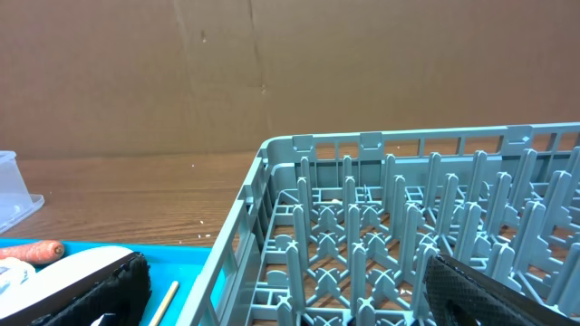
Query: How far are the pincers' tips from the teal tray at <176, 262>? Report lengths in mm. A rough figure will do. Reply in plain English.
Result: The gap between the jaw tips and the teal tray is about 307 mm.
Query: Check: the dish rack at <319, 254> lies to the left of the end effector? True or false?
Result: false
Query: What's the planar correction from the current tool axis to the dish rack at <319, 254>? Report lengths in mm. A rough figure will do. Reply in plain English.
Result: The sideways and vertical offset from the gripper's axis to the dish rack at <319, 254> is 34 mm right and 158 mm down.
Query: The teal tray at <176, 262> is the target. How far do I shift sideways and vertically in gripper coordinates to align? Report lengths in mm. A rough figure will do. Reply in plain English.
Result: To line the gripper up with the teal tray at <176, 262> in its own frame, it should move 136 mm left and 188 mm down.
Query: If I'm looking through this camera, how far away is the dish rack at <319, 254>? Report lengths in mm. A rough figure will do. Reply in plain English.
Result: The dish rack at <319, 254> is at a depth of 327 mm.
